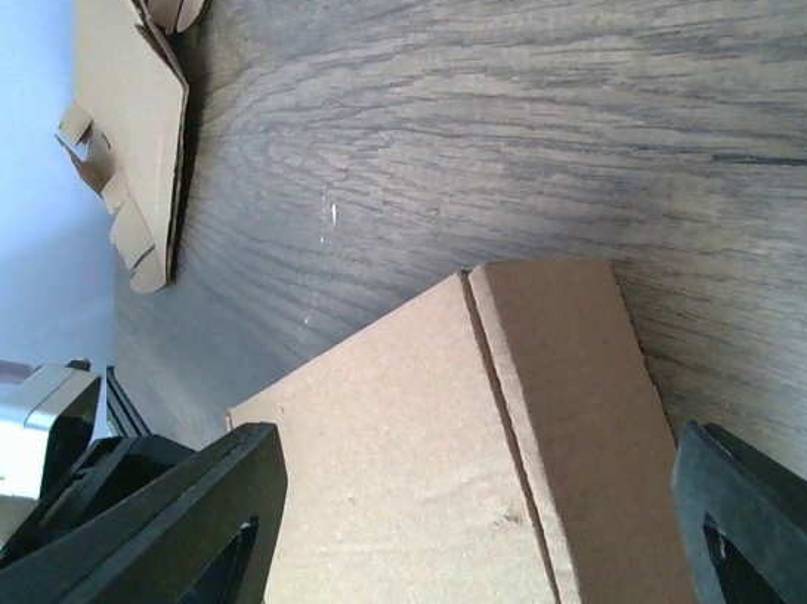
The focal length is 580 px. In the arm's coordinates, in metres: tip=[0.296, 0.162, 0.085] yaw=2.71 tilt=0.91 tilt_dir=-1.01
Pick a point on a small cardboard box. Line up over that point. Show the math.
Small cardboard box: pixel (478, 448)
Going straight down, the gripper lands at: (698, 386)
Offset right in the image ≈ -0.026 m
Offset up in the image ≈ -0.010 m
Image right, in the arm's axes = (cos(yaw), sin(yaw)) = (cos(2.71), sin(2.71)) = (-0.908, 0.418)
Image up, in the arm's axes = (-sin(yaw), cos(yaw)) = (-0.418, -0.908)
Move = offset right * image right + offset up * image up = -0.026 * (-0.908, 0.418) + (-0.010) * (-0.418, -0.908) = (0.028, -0.002) m
Goal = tip + move = (0.296, 0.162) + (0.028, -0.002) = (0.324, 0.160) m
Distance to move = sqrt(0.028^2 + (-0.002)^2) = 0.028 m
Lined up to begin with (within 0.02 m)? 0.028 >= 0.02, so no
